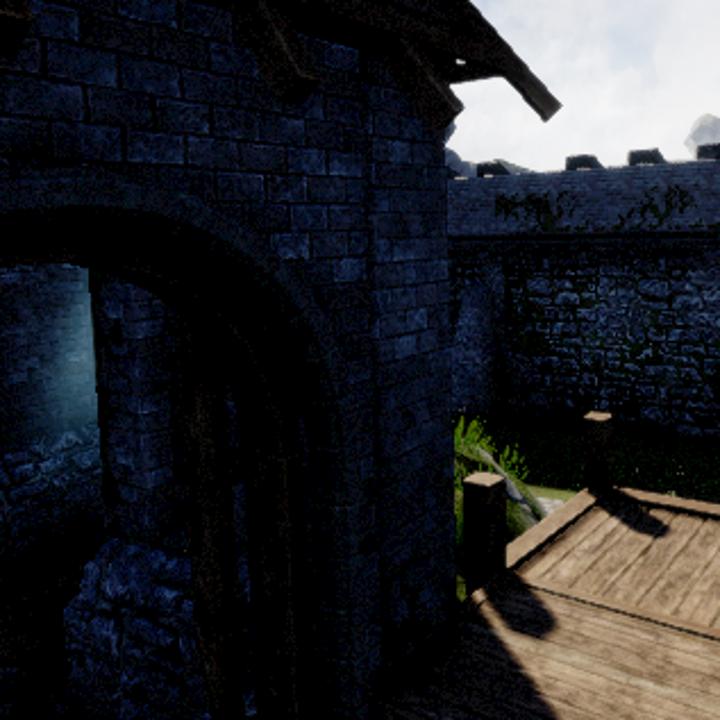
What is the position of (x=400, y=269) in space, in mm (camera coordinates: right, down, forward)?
(327, -711, 5533)

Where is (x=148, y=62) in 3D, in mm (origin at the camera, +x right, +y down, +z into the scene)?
(-1098, -1584, 3896)

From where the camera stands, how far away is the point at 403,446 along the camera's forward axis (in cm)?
574

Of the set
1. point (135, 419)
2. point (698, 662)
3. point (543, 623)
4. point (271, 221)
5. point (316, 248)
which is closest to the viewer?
point (271, 221)

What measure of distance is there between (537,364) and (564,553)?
2308 cm

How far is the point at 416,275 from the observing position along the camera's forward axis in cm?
569

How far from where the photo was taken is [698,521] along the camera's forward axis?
8904mm

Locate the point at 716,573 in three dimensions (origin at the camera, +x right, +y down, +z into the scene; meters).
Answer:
(3.84, 2.28, 7.59)

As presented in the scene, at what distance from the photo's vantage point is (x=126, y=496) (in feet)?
26.1

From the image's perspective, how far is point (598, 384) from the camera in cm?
2902

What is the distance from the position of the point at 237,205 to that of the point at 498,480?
448cm

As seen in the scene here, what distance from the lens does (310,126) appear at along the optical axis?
4.77 m

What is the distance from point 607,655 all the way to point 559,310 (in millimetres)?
24738

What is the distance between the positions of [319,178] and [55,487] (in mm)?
9141

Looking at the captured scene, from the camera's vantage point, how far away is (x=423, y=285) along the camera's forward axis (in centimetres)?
576

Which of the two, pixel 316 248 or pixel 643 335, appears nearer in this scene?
pixel 316 248

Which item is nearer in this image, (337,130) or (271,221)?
(271,221)

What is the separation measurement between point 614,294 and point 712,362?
180 inches

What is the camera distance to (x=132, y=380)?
758cm

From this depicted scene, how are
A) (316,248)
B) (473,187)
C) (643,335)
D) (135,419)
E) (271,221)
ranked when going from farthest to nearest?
(473,187) > (643,335) > (135,419) > (316,248) > (271,221)

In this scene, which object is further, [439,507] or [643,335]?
[643,335]

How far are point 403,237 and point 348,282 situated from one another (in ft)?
2.15

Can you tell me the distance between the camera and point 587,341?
29.0 metres
